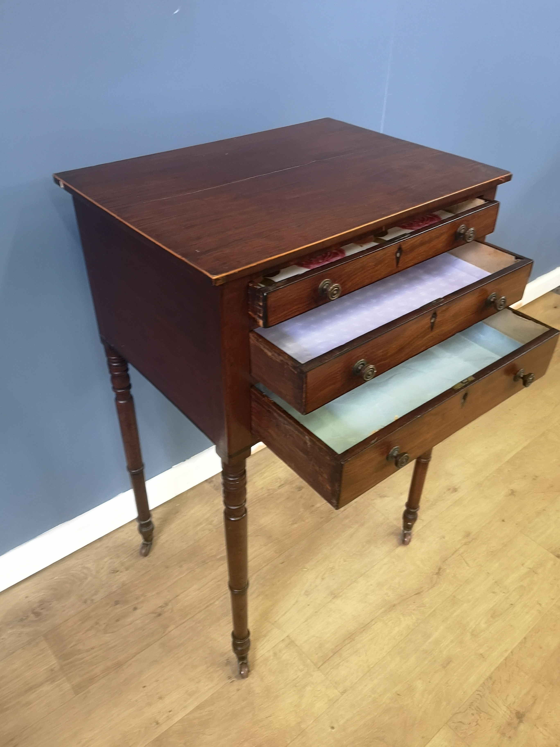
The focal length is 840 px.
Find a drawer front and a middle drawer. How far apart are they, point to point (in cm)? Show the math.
Drawer front: pixel (381, 342), depth ≈ 116.3 cm
Middle drawer: pixel (384, 324), depth ≈ 120.2 cm
Gap in the image plane ≈ 2.8 cm
Depth gap = 120.2 - 116.3 = 3.9 cm
Distance = √(gap in the image plane² + depth gap²) = √(2.8² + 3.9²) = 4.8 cm
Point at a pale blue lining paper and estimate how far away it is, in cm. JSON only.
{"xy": [403, 387], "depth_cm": 134.3}
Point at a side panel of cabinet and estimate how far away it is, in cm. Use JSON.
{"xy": [172, 325], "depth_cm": 120.5}
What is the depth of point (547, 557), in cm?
180.3
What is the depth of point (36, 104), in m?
1.305
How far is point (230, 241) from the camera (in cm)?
111.0
